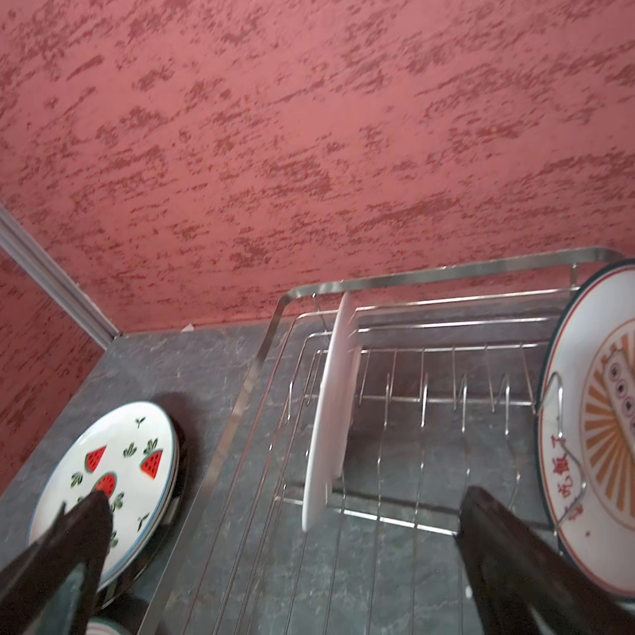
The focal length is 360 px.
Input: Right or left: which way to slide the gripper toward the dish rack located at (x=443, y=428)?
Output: Right.
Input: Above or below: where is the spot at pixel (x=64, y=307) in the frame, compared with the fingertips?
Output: Above.
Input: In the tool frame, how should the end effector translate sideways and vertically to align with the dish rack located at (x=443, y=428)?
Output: Right: 0.158 m, down: 0.164 m.
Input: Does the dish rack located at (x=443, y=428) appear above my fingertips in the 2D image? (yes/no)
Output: Yes.
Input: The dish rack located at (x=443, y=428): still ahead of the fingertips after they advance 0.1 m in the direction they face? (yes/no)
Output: Yes.
